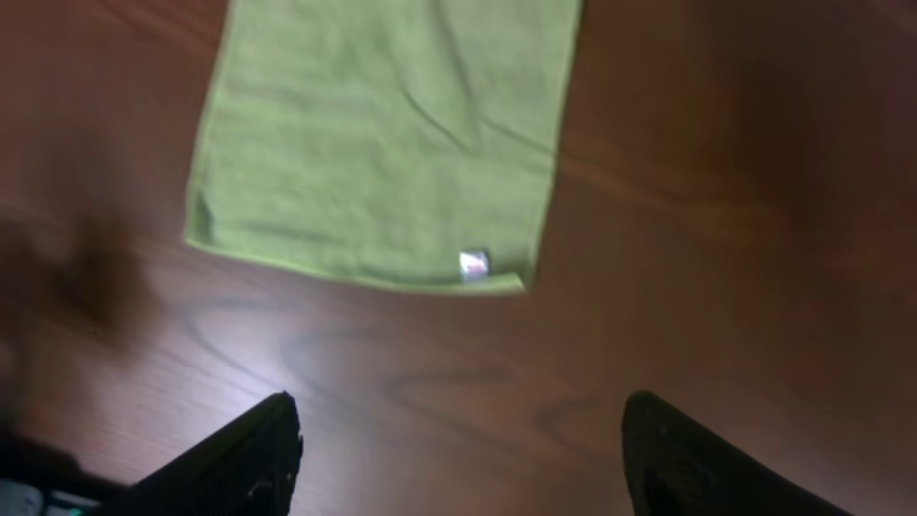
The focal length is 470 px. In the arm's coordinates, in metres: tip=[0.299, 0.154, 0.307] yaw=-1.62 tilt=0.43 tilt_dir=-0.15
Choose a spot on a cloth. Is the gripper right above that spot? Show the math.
Cloth: pixel (374, 166)
Where the gripper would land: (438, 295)
Gap right in the image ≈ -0.057 m
Gap up in the image ≈ 0.112 m
Image right, in the arm's axes = (cos(yaw), sin(yaw)) = (cos(-1.62), sin(-1.62)) = (-0.049, -0.999)
Image up, in the arm's axes = (-sin(yaw), cos(yaw)) = (0.999, -0.049)
Move = gap right * image right + gap up * image up = -0.057 * (-0.049, -0.999) + 0.112 * (0.999, -0.049) = (0.115, 0.051) m
Goal = tip + move = (0.299, 0.154) + (0.115, 0.051) = (0.414, 0.205) m
Distance to move = sqrt(0.115^2 + 0.051^2) = 0.126 m
Lined up (within 0.02 m)? 0.126 >= 0.02, so no
